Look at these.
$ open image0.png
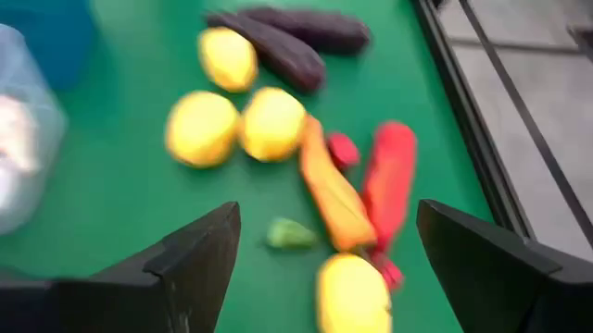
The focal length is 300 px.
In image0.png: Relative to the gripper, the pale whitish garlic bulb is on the left.
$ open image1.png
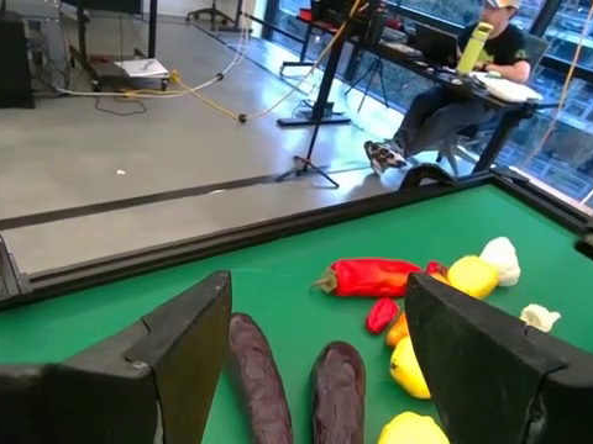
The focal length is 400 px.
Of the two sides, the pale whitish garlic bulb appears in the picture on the right.
